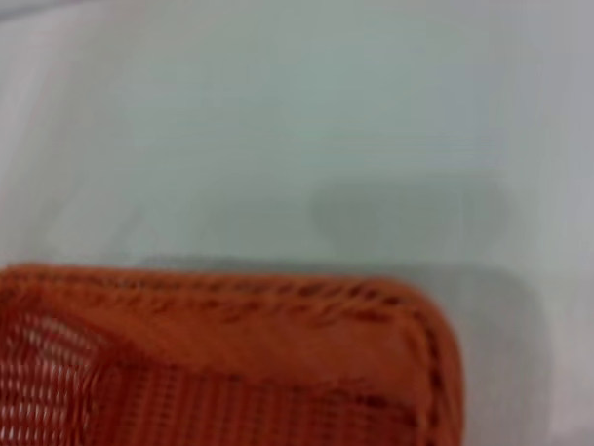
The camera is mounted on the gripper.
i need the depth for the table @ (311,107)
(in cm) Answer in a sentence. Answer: The camera sees the table @ (311,107) at a depth of 39.8 cm.
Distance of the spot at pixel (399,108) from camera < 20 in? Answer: yes
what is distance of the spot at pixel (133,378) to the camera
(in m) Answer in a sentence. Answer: The distance between the lens and the spot at pixel (133,378) is 0.391 m.
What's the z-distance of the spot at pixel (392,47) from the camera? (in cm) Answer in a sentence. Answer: The distance between the lens and the spot at pixel (392,47) is 38.5 cm.
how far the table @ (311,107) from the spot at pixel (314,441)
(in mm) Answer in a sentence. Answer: The segment joining the table @ (311,107) and the spot at pixel (314,441) has a length of 210 mm.
